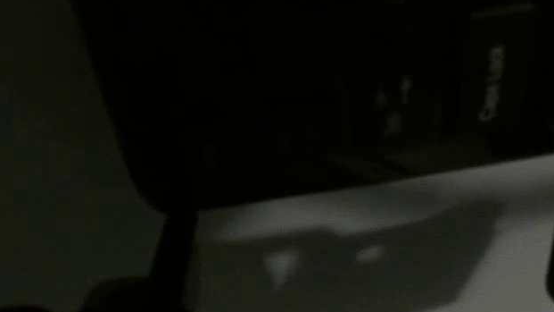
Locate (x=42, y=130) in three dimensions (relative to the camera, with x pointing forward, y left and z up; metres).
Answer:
(0.153, 0.056, 0.006)

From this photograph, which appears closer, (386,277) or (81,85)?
(81,85)

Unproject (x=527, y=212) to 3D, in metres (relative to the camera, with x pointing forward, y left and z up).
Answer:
(0.179, -0.067, -0.015)

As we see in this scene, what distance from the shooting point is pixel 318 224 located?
0.18 metres

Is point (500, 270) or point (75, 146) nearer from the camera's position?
point (75, 146)

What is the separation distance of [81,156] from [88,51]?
0.118ft

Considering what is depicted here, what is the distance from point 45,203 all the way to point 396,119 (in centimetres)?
9.2

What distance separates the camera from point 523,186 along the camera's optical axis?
0.565 feet

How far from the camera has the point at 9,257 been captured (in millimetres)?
181

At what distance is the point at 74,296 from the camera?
7.62 inches

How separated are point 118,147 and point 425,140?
0.07 m

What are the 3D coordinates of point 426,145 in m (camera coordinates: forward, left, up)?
(0.145, -0.033, 0.002)

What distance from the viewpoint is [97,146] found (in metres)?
0.16

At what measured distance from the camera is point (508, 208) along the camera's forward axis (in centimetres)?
17.7

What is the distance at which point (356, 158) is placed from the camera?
146 millimetres

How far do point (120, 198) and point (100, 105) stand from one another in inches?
1.17

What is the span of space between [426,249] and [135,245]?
3.23 inches

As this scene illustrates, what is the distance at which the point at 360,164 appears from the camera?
147mm

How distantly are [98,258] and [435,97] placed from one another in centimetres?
10.3

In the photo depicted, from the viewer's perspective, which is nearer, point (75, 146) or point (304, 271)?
point (75, 146)

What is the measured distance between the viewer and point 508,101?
14.0cm
